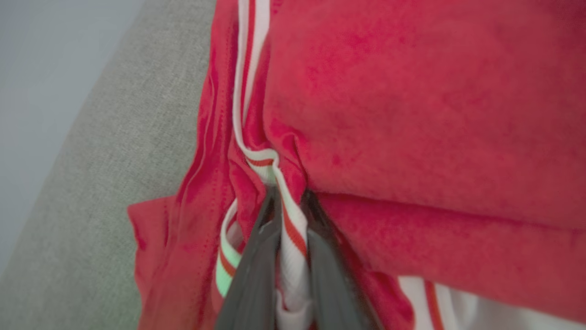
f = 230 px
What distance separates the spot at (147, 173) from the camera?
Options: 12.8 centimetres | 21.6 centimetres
12.8 centimetres

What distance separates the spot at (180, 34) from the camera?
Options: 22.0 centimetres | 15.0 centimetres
15.0 centimetres

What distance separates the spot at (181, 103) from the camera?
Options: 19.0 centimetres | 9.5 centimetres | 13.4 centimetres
13.4 centimetres

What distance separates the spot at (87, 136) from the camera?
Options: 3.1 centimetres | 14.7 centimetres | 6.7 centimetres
14.7 centimetres

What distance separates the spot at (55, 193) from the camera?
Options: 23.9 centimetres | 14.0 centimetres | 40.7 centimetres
14.0 centimetres

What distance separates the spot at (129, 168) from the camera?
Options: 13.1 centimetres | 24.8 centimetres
13.1 centimetres

